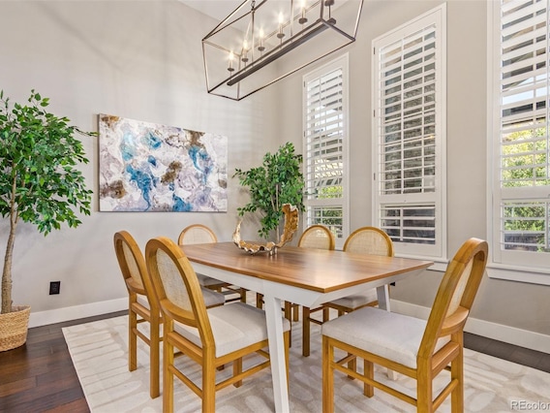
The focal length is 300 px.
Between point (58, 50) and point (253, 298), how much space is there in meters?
3.30

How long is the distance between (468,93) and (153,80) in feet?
10.5

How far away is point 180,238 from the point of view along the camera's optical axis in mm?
2814

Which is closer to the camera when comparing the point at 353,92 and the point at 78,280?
the point at 78,280

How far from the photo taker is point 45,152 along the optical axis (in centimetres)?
216

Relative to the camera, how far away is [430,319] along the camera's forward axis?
1.11 metres

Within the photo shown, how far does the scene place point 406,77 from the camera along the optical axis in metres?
3.15

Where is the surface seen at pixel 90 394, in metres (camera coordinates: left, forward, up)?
(1.06, 1.69, -1.07)

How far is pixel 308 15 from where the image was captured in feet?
12.8

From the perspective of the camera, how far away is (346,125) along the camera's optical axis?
365 centimetres

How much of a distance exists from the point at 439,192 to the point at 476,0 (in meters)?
1.64

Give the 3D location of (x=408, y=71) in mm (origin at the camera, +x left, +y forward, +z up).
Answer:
(-1318, 3055, 1342)

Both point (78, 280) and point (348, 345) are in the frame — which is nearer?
point (348, 345)

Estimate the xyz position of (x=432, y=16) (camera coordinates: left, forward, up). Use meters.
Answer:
(-1.47, 2.90, 1.78)

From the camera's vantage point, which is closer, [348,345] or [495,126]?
[348,345]

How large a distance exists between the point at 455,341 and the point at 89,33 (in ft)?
12.9

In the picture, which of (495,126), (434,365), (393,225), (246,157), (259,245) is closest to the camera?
(434,365)

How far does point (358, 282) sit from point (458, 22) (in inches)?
108

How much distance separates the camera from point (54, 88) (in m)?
2.81

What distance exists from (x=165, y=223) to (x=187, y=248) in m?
1.28

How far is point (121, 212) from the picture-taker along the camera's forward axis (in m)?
3.18

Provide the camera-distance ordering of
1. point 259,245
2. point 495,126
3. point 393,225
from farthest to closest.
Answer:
point 393,225 → point 495,126 → point 259,245

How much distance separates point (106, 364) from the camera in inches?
79.5
